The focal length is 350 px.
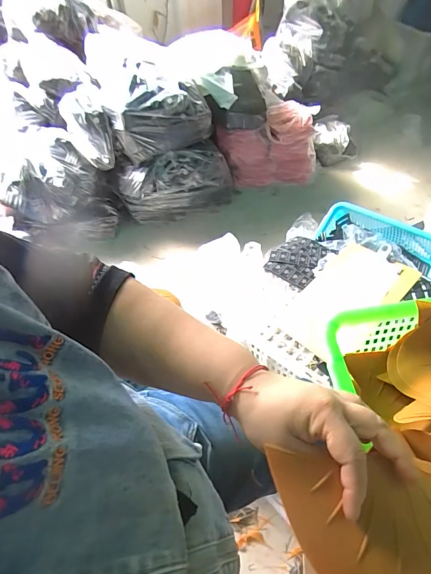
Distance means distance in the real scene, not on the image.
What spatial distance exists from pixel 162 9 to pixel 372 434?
2.865 meters

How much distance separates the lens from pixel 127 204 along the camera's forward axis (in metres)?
1.434

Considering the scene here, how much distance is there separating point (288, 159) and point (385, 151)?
0.646m

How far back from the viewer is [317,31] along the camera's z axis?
158.7 centimetres

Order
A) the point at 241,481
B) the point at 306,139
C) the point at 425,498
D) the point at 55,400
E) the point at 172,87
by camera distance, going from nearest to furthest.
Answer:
1. the point at 55,400
2. the point at 425,498
3. the point at 241,481
4. the point at 172,87
5. the point at 306,139

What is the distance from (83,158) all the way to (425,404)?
1.324 metres

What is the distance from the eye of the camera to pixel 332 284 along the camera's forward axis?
82.7 centimetres

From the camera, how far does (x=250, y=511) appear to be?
0.778m

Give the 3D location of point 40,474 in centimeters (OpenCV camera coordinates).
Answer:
(-8.4, 9.5, 18.6)

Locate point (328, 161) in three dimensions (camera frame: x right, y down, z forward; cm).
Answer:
(55.9, -59.5, 168.0)

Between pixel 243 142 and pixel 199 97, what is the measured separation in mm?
271

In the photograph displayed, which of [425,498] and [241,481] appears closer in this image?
[425,498]

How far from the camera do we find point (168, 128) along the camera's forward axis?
4.217 ft

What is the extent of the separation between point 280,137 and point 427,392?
1.329 meters

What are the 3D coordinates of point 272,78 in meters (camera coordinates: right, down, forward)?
(0.270, -0.907, 1.614)

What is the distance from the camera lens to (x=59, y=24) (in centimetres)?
160.1

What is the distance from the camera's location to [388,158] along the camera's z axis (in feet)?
5.809

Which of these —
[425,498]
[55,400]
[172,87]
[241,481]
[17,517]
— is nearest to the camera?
[17,517]

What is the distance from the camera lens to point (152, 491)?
235 mm

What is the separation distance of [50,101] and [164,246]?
0.641 m

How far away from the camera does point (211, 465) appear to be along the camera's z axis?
1.527 ft
